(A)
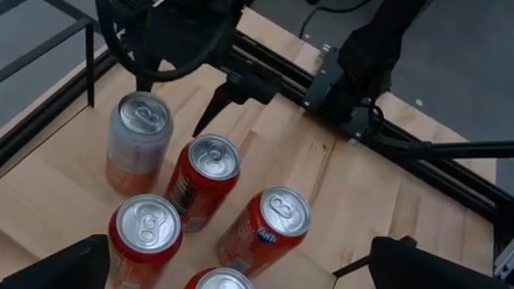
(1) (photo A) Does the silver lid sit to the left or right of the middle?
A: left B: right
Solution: A: left
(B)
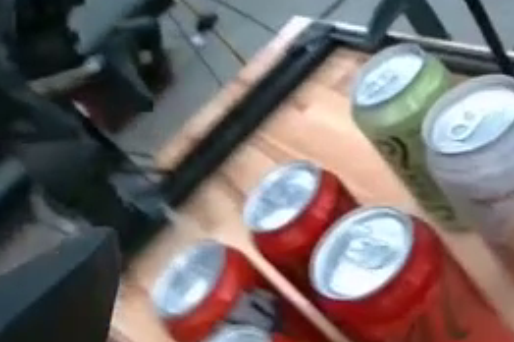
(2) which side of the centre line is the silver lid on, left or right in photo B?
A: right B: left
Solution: A: right
